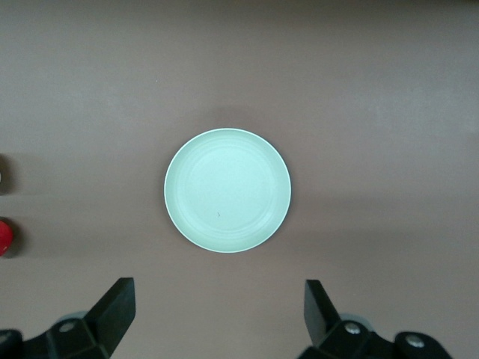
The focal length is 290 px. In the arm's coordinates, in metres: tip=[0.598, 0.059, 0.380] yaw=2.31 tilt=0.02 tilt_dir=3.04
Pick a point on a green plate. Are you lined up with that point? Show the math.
Green plate: pixel (228, 183)
Going straight down, the gripper lands at: (230, 192)
Gap right in the picture ≈ -0.004 m
Gap up in the picture ≈ 0.016 m
Picture right, in the arm's axes = (cos(yaw), sin(yaw)) = (cos(2.31), sin(2.31)) = (-0.674, 0.739)
Picture up, in the arm's axes = (-sin(yaw), cos(yaw)) = (-0.739, -0.674)
Move = gap right × picture right + gap up × picture up = -0.004 × (-0.674, 0.739) + 0.016 × (-0.739, -0.674) = (-0.009, -0.014) m
Goal = tip + move = (0.598, 0.059) + (-0.009, -0.014) = (0.589, 0.045) m
Distance to move = √((-0.009)² + (-0.014)²) = 0.017 m
Lined up (within 0.02 m)? 0.017 < 0.02, so yes
